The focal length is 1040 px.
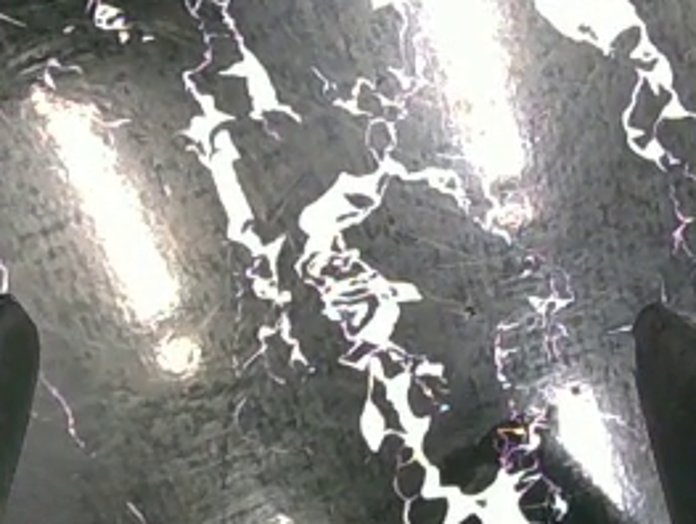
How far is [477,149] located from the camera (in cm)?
26.7

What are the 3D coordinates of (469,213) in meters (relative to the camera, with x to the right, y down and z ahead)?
(0.032, -0.013, 0.274)

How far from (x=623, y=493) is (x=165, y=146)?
7.24 inches

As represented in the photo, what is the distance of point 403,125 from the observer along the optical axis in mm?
259

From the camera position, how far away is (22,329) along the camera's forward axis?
145 millimetres

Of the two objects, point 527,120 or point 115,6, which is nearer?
point 115,6

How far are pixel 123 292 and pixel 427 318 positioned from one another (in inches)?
3.24

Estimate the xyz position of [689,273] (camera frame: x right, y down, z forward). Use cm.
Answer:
(9.9, 0.3, 29.9)

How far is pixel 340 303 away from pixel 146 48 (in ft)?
0.278

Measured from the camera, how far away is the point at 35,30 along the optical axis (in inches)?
9.03

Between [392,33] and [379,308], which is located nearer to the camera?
[392,33]

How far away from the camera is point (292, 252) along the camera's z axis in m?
0.267

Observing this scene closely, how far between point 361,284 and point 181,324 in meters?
0.048

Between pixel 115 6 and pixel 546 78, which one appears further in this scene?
pixel 546 78

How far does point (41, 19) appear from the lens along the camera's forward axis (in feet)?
0.750

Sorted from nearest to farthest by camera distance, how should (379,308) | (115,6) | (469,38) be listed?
(115,6)
(469,38)
(379,308)

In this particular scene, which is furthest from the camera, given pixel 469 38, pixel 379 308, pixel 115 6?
pixel 379 308

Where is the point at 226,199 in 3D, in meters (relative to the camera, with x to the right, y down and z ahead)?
(-0.030, -0.016, 0.257)

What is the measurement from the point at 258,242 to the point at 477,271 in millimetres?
62

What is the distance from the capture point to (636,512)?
334mm

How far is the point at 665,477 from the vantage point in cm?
13.9

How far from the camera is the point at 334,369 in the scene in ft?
0.936

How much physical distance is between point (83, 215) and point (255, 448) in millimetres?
84
